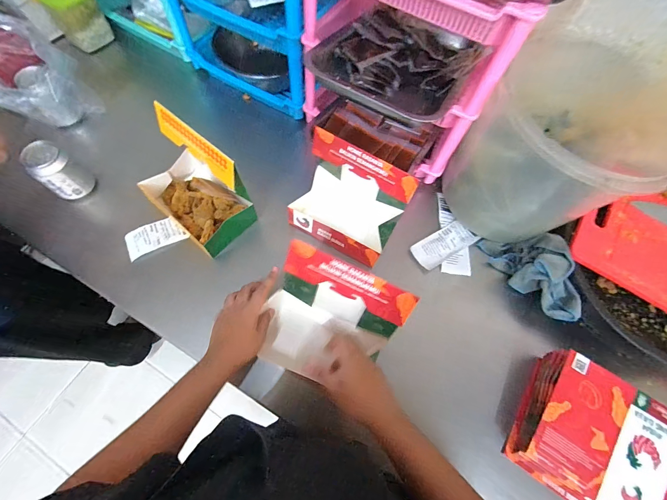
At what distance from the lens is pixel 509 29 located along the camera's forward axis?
0.34 meters

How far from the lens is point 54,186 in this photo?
52.6 cm

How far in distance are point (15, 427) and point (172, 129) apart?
1351 millimetres

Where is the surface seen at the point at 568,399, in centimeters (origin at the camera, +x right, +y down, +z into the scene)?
(32.4, 20.6, 42.1)

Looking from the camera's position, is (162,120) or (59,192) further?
(59,192)

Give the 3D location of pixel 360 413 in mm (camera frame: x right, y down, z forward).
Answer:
(32, 195, 365)

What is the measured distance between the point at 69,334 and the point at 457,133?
1.45m

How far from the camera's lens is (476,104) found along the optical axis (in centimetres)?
42.6

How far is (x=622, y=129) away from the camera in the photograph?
499 millimetres

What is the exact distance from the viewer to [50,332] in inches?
44.42

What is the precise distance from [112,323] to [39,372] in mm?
297

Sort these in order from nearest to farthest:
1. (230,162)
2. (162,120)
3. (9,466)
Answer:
(230,162), (162,120), (9,466)

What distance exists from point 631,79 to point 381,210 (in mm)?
409

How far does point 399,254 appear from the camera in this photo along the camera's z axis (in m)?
0.56

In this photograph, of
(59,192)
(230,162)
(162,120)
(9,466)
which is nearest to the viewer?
(230,162)

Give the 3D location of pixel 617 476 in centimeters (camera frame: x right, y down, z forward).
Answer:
(36.3, 29.1, 39.2)

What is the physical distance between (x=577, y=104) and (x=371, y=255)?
422 mm

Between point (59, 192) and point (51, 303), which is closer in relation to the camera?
point (59, 192)

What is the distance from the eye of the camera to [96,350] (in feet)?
3.76

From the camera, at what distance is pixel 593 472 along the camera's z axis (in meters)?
0.40

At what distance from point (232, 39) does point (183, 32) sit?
0.324ft

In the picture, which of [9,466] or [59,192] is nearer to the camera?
[59,192]

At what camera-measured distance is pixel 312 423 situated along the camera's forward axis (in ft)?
1.38
